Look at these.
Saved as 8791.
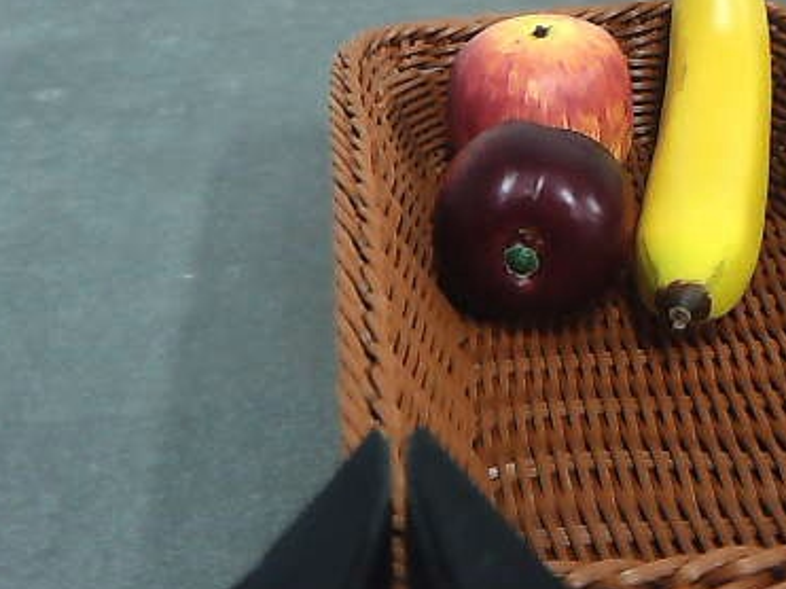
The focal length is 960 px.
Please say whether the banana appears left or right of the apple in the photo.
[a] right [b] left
a
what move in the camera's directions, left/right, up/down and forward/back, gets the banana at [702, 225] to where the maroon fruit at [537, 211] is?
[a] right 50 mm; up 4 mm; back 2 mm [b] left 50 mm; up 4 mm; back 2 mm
b
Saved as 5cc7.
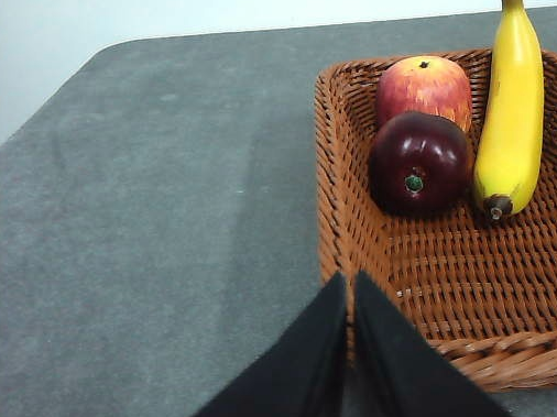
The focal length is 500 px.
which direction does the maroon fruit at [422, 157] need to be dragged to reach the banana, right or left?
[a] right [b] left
a
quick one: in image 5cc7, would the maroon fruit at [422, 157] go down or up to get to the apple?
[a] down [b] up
b
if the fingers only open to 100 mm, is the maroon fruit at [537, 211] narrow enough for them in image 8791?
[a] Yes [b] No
a
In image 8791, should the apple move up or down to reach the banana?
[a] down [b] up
a
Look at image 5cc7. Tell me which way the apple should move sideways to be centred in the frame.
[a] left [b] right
a
